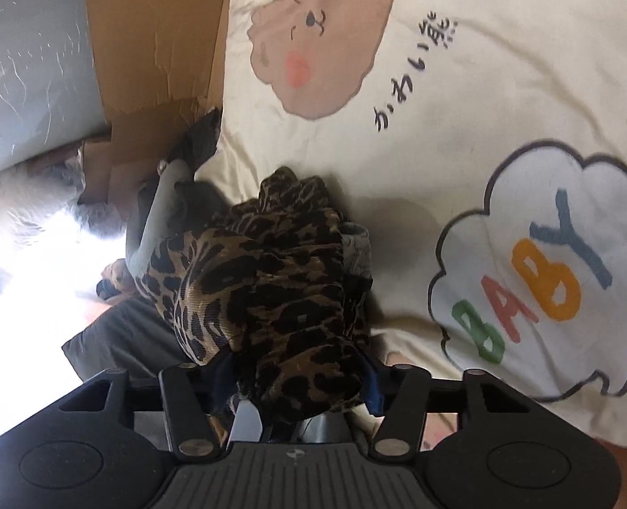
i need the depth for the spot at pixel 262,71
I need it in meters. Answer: 0.338m.
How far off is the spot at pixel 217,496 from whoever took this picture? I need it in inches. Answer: 1.6in.
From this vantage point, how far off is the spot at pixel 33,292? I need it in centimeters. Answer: 67.5cm.
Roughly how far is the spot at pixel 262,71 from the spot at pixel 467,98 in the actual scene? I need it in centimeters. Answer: 26.4cm.
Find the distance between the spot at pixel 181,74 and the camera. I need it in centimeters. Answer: 53.4cm.
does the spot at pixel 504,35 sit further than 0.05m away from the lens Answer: Yes.
